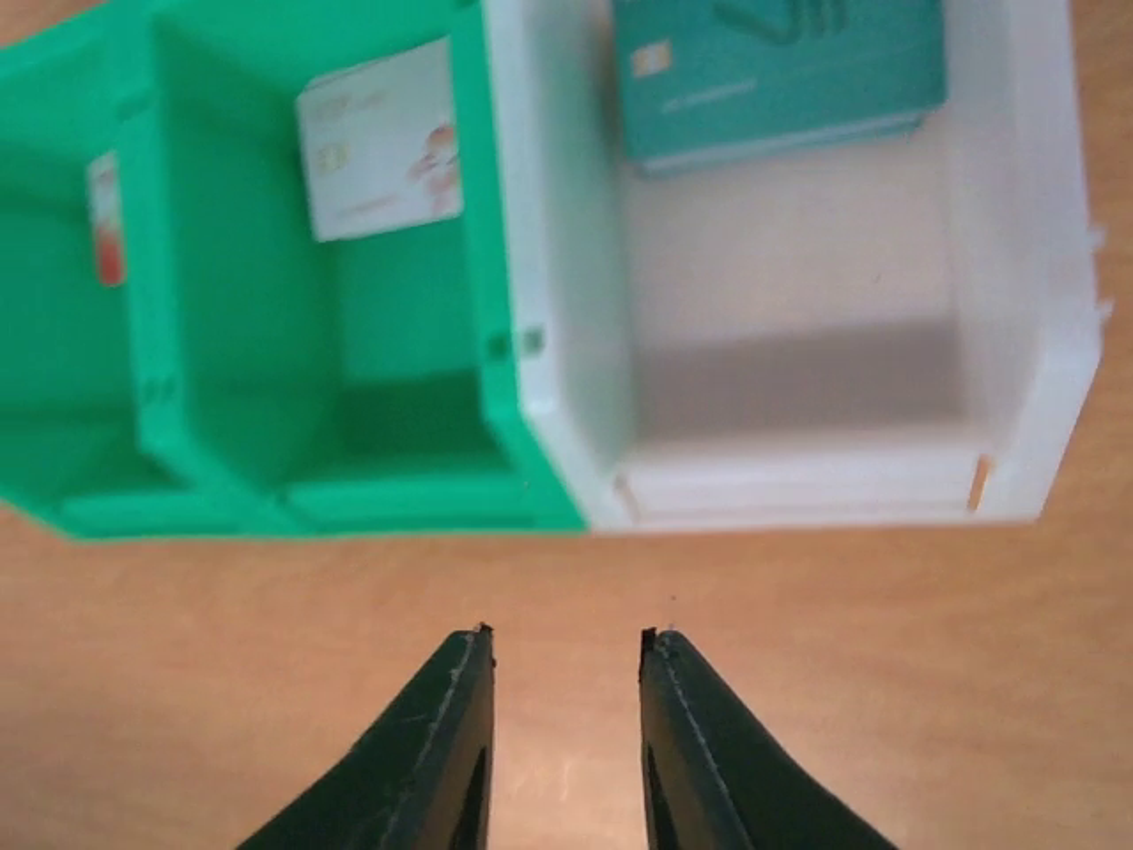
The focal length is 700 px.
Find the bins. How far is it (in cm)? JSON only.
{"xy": [416, 372], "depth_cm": 27.0}
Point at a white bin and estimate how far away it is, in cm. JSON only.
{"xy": [797, 498], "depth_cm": 19.1}
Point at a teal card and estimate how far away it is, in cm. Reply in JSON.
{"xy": [779, 73], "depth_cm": 19.3}
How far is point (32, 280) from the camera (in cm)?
28.7
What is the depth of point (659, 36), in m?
0.204
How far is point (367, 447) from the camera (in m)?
0.279
